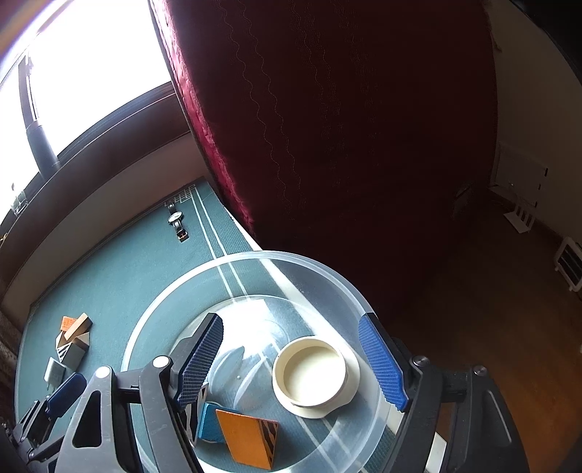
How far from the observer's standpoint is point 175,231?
34.3 centimetres

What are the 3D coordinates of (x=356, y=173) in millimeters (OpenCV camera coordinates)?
(112, -142, 364)

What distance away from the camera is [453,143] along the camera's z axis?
49.0 centimetres

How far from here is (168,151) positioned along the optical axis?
42.6cm

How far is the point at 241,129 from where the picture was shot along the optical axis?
0.257 meters

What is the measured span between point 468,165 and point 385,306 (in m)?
0.646

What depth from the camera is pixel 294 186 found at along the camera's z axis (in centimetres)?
32.9

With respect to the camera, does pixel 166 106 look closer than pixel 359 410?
No

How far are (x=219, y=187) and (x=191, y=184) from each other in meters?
0.093

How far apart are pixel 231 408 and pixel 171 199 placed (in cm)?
46.1

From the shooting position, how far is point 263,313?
0.200 metres

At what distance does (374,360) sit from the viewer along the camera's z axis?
0.295 ft

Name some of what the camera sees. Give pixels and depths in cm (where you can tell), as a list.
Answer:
- blue block (211,422): 11.8 cm
- clear plastic bowl (255,291)
- orange block (242,438): 10.1 cm
- cream round cup (309,375): 13.8 cm

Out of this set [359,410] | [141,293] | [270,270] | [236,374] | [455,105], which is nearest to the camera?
[359,410]

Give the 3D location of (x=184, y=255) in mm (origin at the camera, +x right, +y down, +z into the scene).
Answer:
(-150, 2, 287)

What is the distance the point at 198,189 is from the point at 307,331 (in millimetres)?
400

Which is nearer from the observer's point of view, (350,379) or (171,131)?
(350,379)

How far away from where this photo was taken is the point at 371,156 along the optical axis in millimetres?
358
